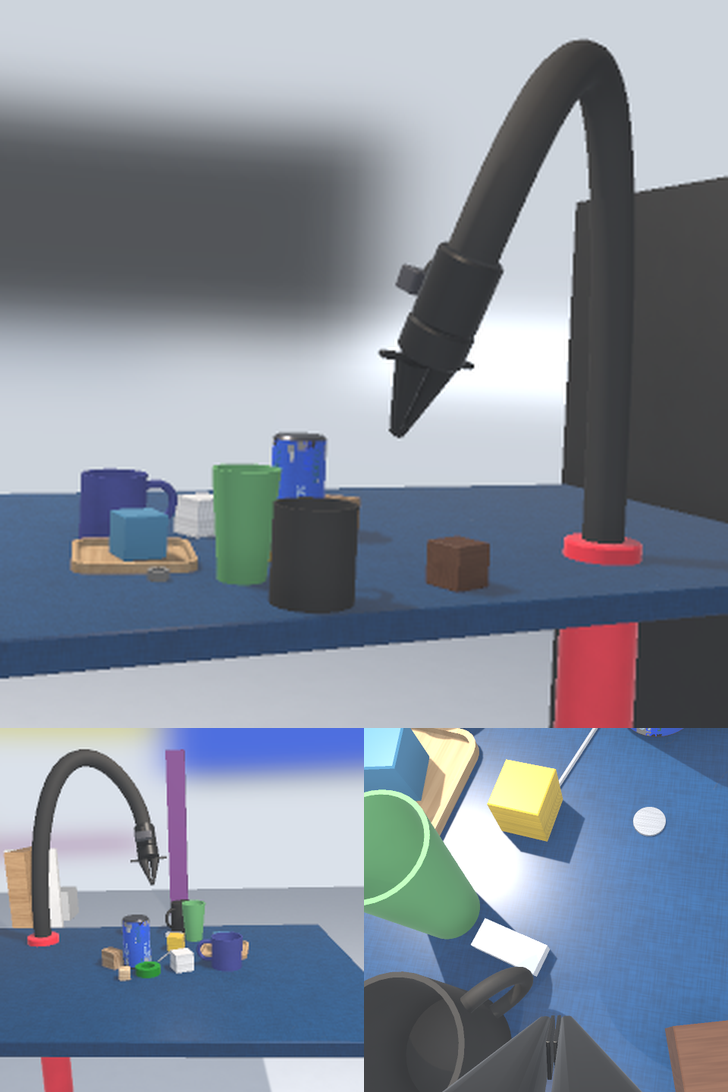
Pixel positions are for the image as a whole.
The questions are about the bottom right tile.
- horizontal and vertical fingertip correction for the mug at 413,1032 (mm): left by 111; down by 66
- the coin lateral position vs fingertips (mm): right by 61
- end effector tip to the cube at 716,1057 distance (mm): 129
